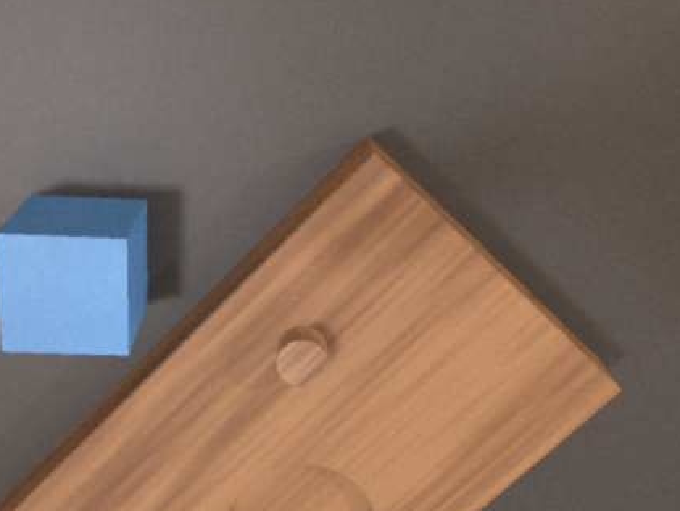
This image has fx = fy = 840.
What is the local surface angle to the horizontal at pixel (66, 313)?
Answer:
Approx. 0 deg.
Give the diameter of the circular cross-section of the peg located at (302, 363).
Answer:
Approx. 0.5 in.
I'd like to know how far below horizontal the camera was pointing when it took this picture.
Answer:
Approx. 68 deg.
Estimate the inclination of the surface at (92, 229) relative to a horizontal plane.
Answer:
Approx. 89 deg.
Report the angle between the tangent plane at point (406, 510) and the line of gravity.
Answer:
Approx. 90 deg.
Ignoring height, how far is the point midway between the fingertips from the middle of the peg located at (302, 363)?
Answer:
Approx. 0.7 in.
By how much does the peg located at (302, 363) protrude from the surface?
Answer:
Approx. 0.3 in.
